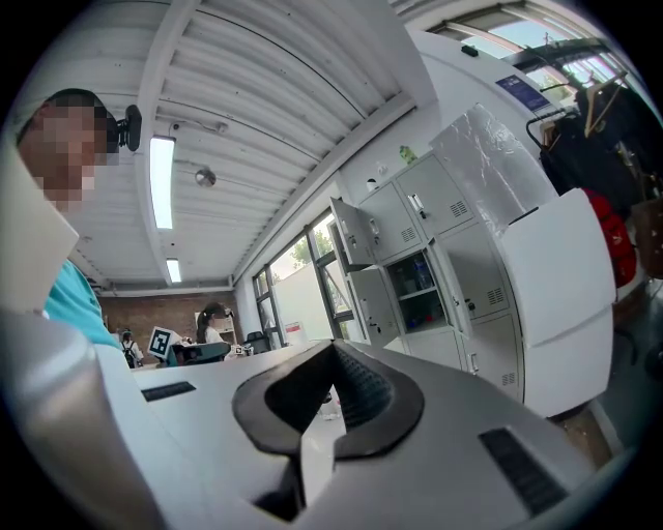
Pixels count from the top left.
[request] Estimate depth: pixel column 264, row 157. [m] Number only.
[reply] 1.46
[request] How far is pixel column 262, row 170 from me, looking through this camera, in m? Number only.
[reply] 1.60
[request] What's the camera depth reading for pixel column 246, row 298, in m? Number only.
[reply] 3.73
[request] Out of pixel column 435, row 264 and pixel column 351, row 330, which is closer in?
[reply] pixel column 435, row 264
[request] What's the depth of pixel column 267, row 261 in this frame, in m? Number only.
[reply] 3.32
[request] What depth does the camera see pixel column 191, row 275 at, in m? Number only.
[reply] 3.01
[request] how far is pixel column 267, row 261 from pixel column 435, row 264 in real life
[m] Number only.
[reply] 3.31
